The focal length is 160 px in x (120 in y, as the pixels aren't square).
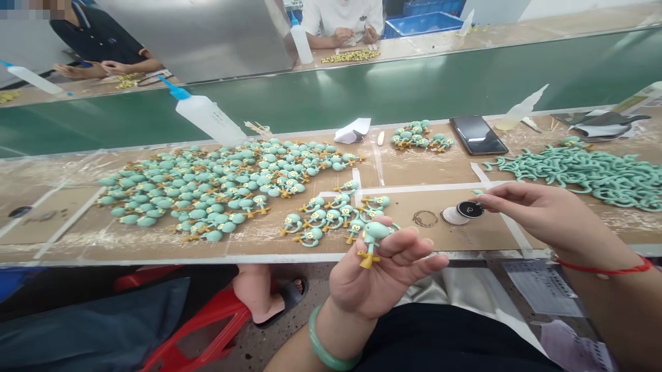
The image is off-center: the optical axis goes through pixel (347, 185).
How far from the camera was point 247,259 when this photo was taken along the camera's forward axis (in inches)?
11.24

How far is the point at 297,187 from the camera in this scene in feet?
1.13

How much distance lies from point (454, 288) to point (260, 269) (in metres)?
0.60

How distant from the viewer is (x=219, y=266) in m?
0.48

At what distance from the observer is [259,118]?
105.6 cm

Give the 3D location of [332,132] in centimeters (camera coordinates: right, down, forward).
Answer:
(-4.3, -19.6, 45.8)

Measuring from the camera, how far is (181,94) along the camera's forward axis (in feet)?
1.06

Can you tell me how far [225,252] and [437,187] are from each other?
1.404 ft

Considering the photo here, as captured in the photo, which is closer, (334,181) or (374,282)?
(374,282)

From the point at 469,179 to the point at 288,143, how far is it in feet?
1.41

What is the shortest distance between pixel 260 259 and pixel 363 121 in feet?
1.63

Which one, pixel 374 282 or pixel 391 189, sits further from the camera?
pixel 391 189

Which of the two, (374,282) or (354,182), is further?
(354,182)

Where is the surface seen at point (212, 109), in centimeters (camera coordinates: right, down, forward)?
(-30.9, -22.8, 37.1)

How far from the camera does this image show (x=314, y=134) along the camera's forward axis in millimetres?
462

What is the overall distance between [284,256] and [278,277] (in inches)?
24.96

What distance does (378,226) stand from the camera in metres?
0.16

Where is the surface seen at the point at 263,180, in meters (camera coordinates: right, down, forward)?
(-0.179, -0.016, 0.347)

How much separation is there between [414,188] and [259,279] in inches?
26.97

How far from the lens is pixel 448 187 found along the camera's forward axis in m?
0.32

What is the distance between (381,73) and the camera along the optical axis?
1.28 meters
